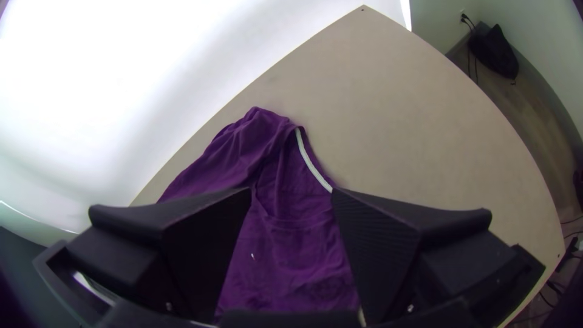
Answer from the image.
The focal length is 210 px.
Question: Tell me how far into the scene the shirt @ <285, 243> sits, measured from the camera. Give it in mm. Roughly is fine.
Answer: 310 millimeters

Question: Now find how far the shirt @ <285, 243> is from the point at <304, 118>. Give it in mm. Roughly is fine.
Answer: 227 millimeters

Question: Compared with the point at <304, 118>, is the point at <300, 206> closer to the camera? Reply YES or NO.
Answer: YES

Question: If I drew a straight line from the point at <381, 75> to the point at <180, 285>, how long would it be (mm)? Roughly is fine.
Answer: 397 millimeters

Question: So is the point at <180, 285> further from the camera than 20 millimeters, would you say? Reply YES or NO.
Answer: YES

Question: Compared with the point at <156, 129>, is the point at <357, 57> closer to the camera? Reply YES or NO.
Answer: YES

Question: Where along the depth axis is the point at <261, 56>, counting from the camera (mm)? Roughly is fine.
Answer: 524 millimeters

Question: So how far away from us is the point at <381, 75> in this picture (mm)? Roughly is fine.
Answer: 348 millimeters

